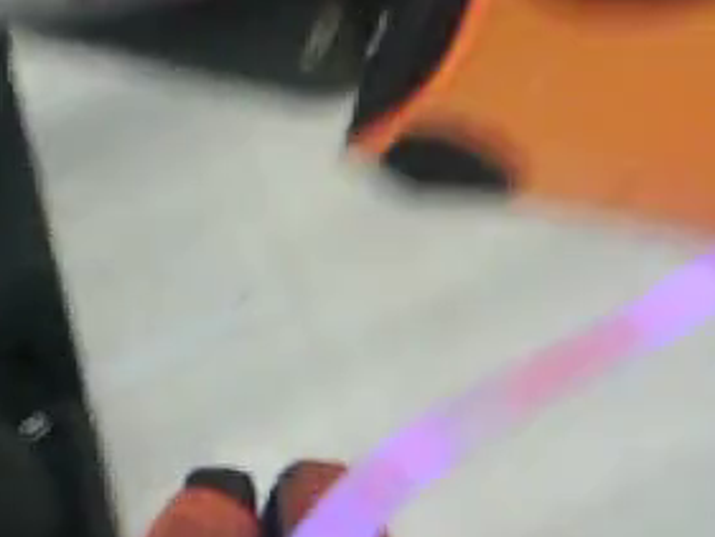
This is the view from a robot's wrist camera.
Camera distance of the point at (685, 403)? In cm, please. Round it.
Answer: 45 centimetres.
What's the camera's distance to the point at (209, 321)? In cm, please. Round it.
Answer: 54 centimetres.
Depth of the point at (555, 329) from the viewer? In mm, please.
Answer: 484 millimetres.
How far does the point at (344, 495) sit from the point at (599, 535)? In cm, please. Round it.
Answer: 34 centimetres.
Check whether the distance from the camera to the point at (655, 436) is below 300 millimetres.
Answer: No.
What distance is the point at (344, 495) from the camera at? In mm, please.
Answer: 107 millimetres.
